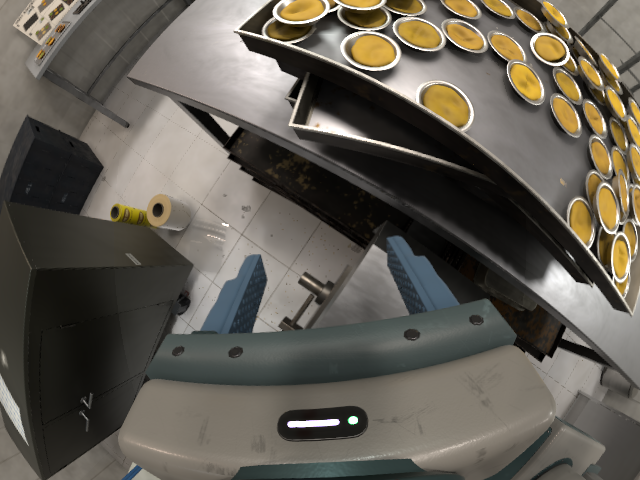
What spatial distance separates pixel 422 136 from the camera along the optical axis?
266 mm

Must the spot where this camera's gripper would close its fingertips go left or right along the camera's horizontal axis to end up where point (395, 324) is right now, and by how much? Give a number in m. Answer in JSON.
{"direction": "right", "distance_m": 0.019}

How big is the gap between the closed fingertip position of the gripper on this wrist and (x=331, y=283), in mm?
245

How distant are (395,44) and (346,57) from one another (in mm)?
60

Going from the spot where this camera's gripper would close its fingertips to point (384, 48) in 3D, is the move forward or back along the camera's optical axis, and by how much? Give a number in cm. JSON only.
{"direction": "forward", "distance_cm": 5.9}

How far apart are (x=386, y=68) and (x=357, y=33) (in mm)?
60

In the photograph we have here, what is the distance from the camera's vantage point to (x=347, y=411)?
1.85 inches

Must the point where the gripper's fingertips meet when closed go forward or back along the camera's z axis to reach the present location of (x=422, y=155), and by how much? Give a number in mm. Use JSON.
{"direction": "forward", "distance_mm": 65}

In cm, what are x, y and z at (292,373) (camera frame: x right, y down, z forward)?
(-0.7, 3.4, 6.0)

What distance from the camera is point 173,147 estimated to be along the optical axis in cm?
129.9

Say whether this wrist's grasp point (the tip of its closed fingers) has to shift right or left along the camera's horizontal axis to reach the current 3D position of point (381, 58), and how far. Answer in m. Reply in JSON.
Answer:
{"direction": "right", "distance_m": 0.060}

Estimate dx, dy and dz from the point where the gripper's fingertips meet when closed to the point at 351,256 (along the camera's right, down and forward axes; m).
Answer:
(0.141, 0.063, 1.033)

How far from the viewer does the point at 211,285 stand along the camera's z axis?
1231mm

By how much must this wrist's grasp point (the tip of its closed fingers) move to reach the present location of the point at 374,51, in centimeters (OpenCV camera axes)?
(5.5, -21.2, 6.1)

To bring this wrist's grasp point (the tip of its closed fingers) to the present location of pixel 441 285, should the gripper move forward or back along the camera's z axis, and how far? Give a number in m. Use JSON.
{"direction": "back", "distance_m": 0.060}

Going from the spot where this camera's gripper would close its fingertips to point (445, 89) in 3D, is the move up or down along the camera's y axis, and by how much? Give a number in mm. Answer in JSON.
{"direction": "up", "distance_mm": 164}

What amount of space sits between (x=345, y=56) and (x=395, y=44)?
60 millimetres

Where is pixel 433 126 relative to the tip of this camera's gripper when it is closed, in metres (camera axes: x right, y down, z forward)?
(0.101, -0.116, 0.047)

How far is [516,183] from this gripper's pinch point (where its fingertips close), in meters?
0.194

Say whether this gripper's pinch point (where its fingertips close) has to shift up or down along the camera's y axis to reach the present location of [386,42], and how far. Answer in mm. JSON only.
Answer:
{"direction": "up", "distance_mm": 226}
